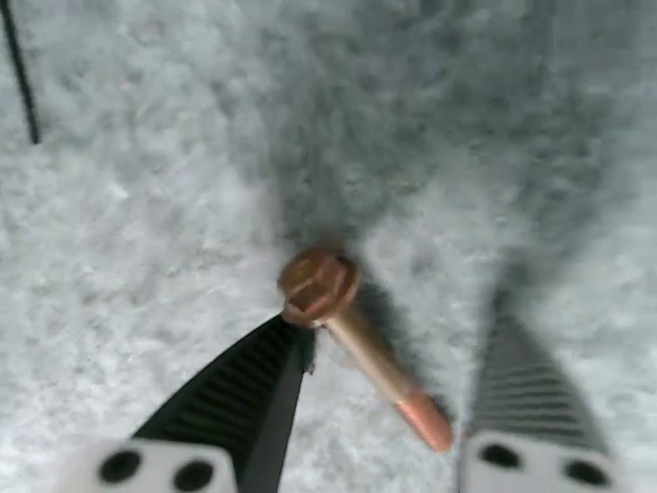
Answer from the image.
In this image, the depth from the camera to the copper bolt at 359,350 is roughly 11.6cm.
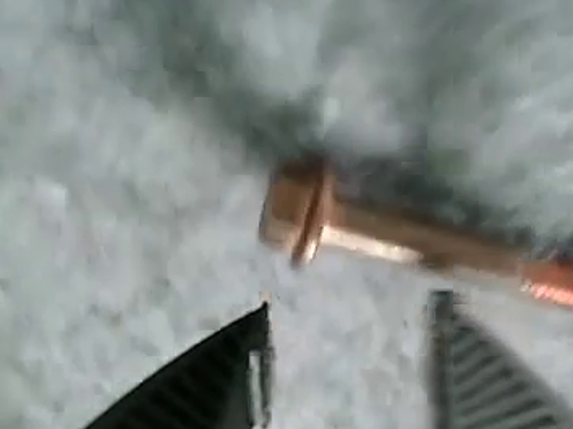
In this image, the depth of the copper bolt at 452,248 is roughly 13.1cm.
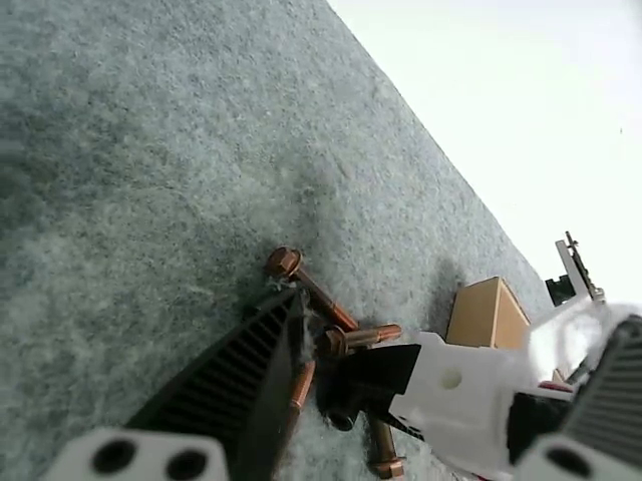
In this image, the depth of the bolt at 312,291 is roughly 24.3cm.
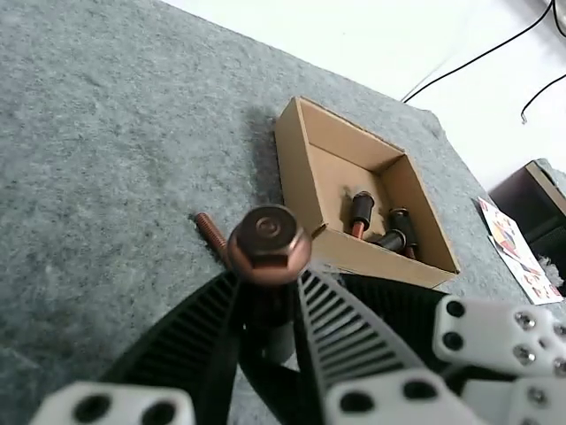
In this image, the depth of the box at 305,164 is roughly 29.2cm.
